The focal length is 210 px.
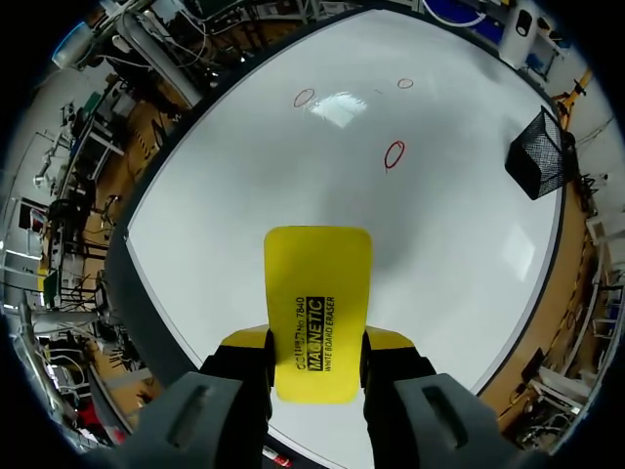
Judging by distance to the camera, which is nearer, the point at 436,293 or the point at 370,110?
the point at 436,293

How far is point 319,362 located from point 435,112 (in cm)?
30.6

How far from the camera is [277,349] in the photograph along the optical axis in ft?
0.296

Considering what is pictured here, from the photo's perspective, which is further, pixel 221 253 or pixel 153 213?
pixel 153 213

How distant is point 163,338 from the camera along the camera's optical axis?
22.2 cm

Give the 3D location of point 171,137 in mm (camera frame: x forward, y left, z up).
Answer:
(291, 287, 200)

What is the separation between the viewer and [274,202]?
0.726ft

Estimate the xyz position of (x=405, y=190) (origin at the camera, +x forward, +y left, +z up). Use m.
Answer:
(0.199, -0.093, 0.052)

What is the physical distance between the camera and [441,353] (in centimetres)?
16.4

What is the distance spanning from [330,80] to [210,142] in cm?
20.6

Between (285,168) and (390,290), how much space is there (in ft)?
0.571

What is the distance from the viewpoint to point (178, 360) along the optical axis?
8.37 inches

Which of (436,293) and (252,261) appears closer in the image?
(436,293)

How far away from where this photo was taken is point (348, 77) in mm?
239

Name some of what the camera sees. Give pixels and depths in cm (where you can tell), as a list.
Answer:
- eraser (319,313): 9.0 cm
- mesh holder (539,150)
- whiteboard (459,254): 17.8 cm

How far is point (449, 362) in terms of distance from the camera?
0.522 ft

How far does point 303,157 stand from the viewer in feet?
0.739
